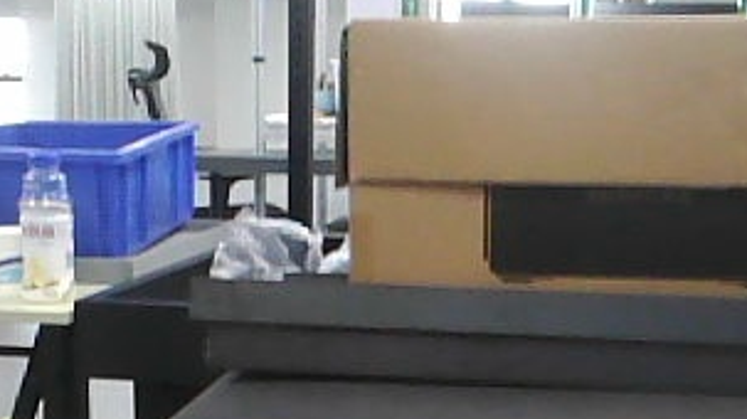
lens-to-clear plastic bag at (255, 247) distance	152.2 cm
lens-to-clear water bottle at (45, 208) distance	145.4 cm
